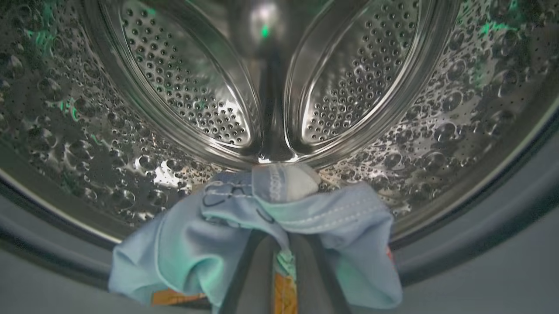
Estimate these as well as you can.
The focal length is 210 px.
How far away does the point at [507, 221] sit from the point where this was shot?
I'd say 19 cm.

